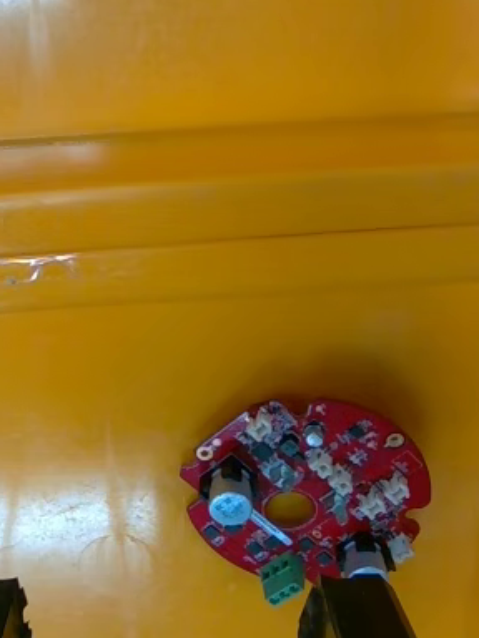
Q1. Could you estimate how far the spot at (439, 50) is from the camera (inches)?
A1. 8.2 in

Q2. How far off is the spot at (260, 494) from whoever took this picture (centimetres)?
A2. 25.4 cm

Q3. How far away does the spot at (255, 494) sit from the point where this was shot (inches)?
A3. 9.9 in

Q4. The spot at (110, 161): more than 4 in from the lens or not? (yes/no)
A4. yes

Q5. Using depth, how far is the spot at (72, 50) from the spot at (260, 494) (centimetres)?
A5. 17.2 cm

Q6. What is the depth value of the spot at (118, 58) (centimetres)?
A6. 19.7 cm

